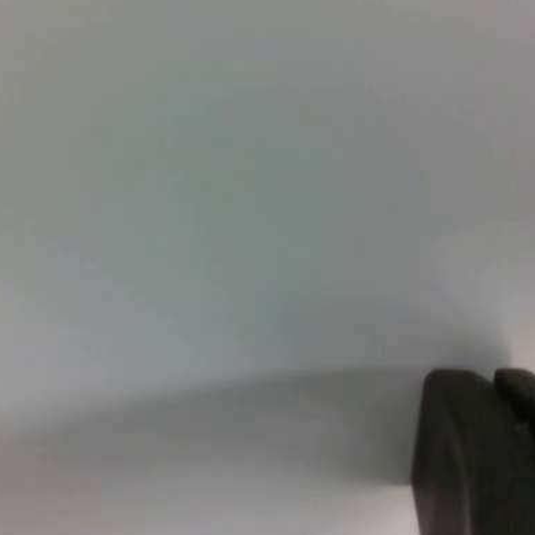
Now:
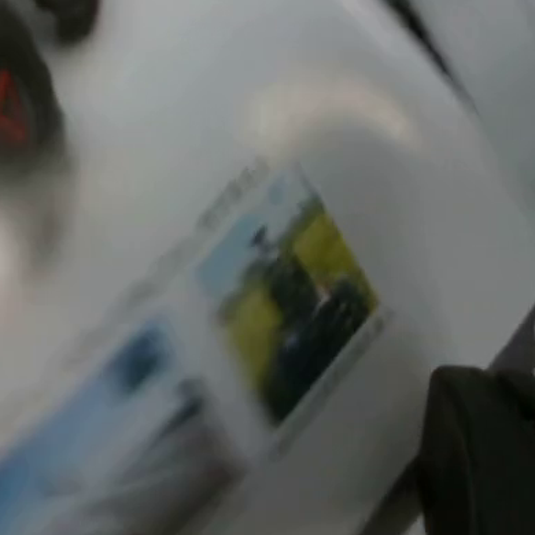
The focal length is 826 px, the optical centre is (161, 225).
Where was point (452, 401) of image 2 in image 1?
on the gripper
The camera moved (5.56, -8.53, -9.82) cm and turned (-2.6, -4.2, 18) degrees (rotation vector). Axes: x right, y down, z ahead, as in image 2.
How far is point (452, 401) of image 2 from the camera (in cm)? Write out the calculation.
Match in image 1: it moves with the camera, so can't triangulate
Depth ≈ 10.1 cm
